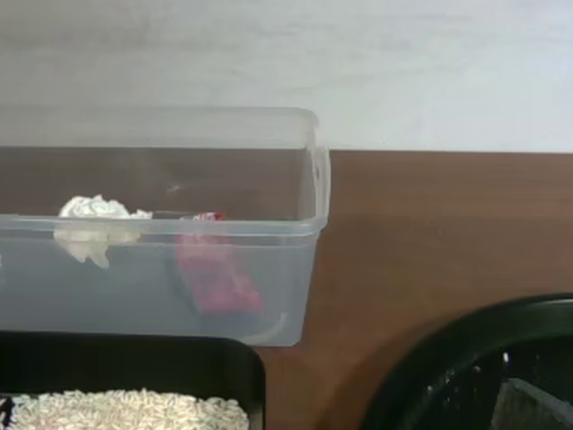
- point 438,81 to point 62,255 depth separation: 30.0 centimetres
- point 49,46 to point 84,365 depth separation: 27.5 centimetres
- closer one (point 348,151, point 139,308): point 139,308
